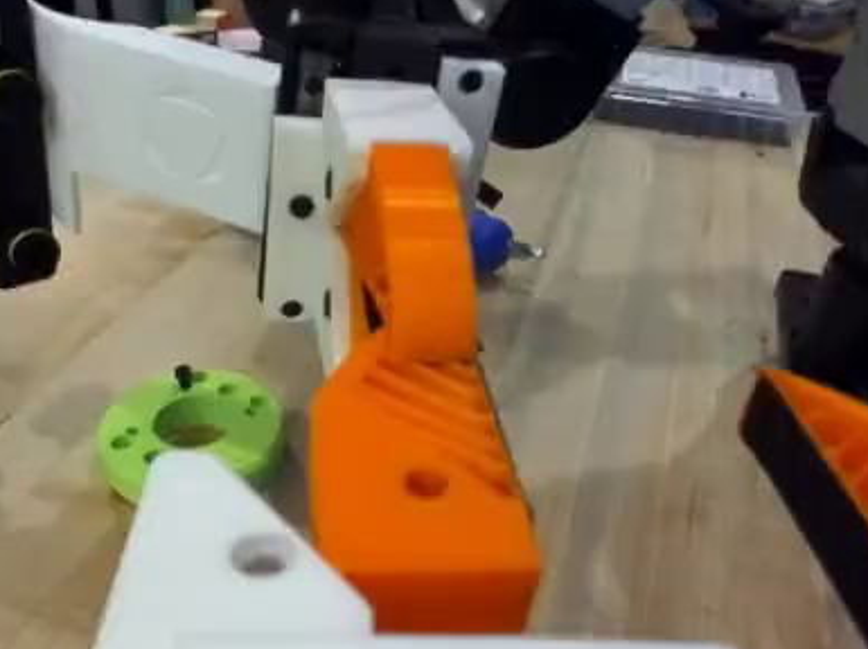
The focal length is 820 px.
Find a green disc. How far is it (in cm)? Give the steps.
Location: (213, 418)
Edges: (97, 444), (280, 421)
Apparent size = √((280 - 97)² + (444 - 421)²) = 184 px
True size ≈ 8.5 cm
Depth = focal length · true size / apparent size = 820 · 8.5 / 184 = 37.9 cm
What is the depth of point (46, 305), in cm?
50.4
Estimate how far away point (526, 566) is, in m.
0.138
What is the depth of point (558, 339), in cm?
50.1
